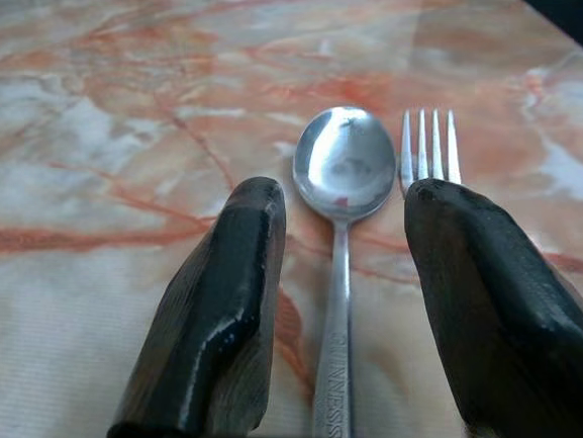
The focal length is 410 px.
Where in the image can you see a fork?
[436,158]

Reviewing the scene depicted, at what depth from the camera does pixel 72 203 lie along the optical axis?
0.511ft

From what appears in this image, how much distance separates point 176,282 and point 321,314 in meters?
0.06

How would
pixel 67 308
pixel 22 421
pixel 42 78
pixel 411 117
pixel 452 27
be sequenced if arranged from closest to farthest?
1. pixel 22 421
2. pixel 67 308
3. pixel 411 117
4. pixel 42 78
5. pixel 452 27

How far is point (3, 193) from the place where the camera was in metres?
0.16

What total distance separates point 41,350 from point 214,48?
0.23 metres

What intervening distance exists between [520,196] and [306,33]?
0.667 feet

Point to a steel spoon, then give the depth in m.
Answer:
(345,162), 0.148 m

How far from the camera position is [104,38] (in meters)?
0.29

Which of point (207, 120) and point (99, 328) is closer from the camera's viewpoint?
point (99, 328)

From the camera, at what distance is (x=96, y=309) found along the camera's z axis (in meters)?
0.12

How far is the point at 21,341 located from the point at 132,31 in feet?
0.88

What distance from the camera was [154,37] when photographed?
0.29 meters

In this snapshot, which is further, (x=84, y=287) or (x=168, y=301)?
(x=84, y=287)

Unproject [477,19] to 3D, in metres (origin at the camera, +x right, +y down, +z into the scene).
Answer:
(0.146, -0.156, 0.318)

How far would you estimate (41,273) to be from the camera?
13.0 cm

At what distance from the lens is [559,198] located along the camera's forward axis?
0.510ft

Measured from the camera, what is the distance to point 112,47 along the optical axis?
0.926ft

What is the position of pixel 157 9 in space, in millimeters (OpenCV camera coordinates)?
(-118, -184, 350)
